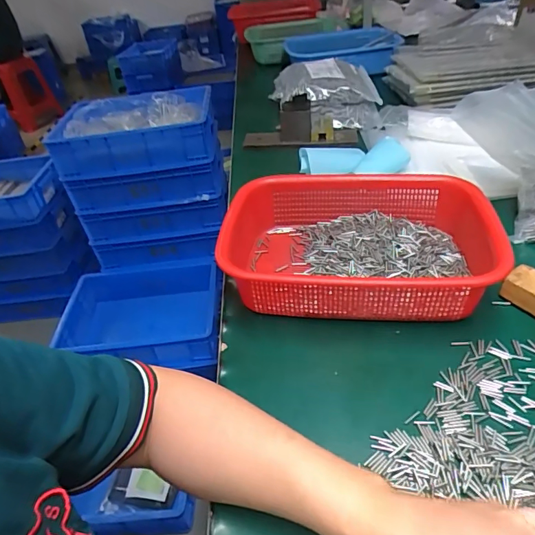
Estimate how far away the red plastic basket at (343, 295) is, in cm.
49.7
